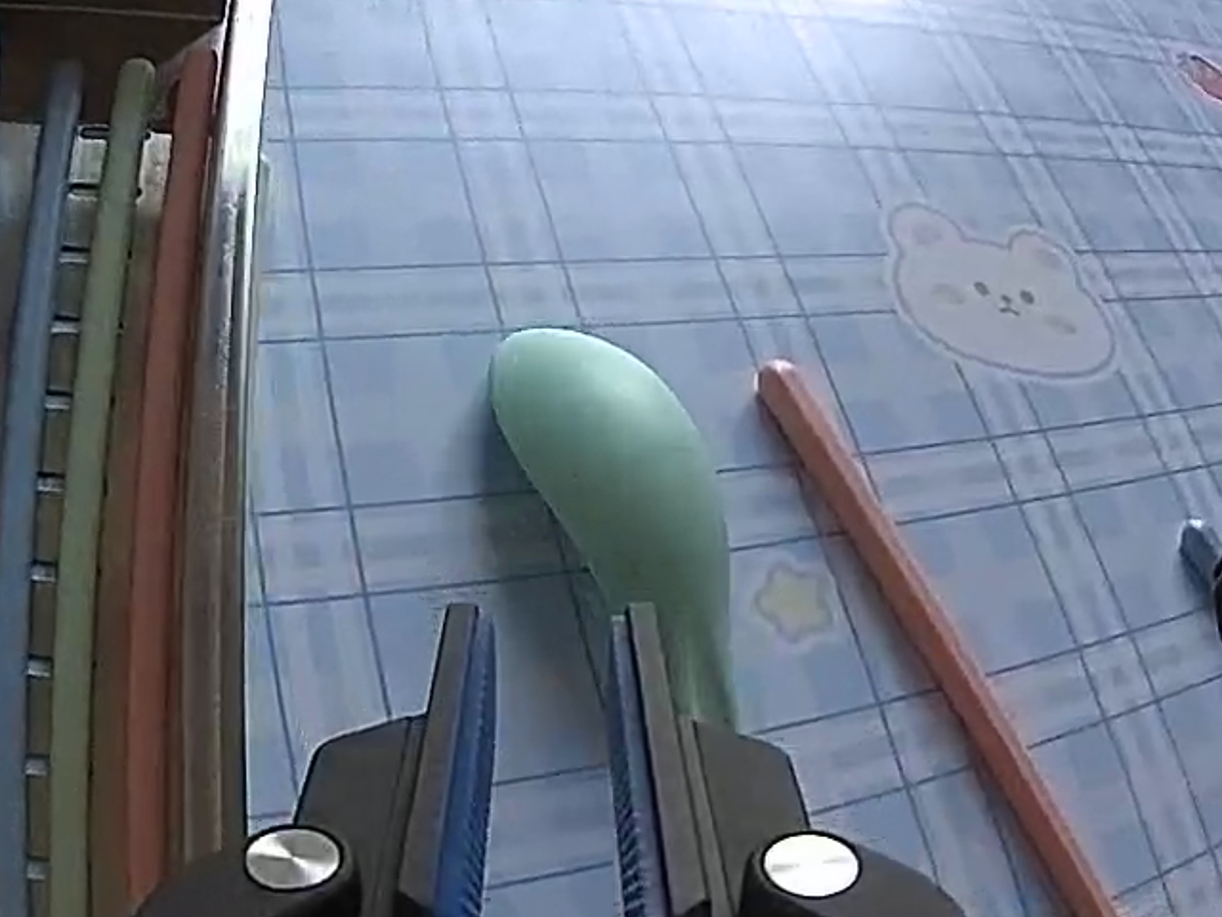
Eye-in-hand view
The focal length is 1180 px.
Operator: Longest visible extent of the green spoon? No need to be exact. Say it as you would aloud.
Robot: sixty-four millimetres
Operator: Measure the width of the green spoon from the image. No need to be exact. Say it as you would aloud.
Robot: twenty-five millimetres
